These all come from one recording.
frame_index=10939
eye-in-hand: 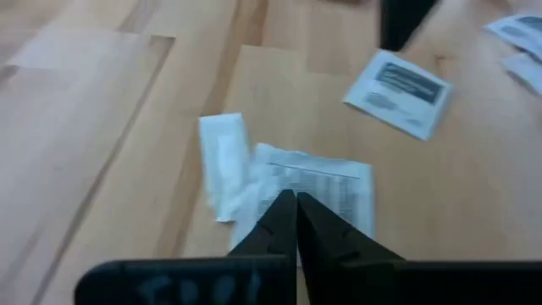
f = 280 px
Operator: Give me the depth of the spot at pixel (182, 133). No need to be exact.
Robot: Around 137 mm
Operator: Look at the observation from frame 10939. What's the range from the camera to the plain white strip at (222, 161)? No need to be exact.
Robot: Around 129 mm
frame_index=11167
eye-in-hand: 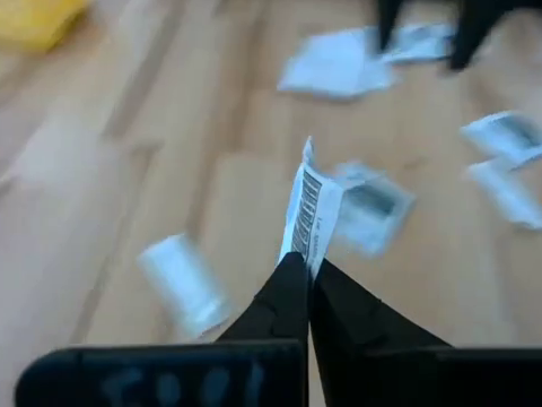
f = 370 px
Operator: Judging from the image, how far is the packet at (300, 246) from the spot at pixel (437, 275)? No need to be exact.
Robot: Around 140 mm
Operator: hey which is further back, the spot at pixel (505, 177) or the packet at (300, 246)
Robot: The spot at pixel (505, 177)
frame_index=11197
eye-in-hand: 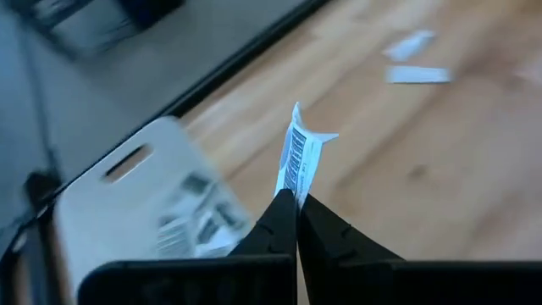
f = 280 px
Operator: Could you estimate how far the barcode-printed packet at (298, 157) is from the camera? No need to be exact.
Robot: Around 103 mm
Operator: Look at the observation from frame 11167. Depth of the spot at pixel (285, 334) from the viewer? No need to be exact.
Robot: Around 62 mm
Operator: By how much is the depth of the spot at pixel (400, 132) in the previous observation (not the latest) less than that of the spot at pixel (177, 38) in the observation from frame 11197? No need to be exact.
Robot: 1856 mm
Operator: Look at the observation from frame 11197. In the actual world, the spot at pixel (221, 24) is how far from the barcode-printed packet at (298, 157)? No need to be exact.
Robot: Around 2242 mm
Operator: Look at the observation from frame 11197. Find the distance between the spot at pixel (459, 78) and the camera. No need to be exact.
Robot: Around 302 mm
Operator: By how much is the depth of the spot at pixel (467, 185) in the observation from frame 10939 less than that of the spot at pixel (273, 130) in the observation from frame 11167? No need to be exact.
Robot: 146 mm
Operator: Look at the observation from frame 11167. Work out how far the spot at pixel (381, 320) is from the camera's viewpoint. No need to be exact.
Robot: Around 67 mm
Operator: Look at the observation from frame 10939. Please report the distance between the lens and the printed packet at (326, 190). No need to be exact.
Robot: Around 123 mm
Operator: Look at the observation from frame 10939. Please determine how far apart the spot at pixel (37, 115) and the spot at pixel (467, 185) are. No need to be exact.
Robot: Around 215 mm
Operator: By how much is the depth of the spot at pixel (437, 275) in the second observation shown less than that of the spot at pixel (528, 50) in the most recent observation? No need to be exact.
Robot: 85 mm
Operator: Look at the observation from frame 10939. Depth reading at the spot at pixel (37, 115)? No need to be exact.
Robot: Around 138 mm
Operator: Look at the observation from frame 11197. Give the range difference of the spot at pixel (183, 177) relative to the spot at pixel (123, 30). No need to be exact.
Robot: Around -2051 mm
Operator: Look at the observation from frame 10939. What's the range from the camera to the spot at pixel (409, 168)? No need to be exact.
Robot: Around 133 mm
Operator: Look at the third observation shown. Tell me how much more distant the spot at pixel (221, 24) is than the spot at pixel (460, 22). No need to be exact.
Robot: Around 1731 mm
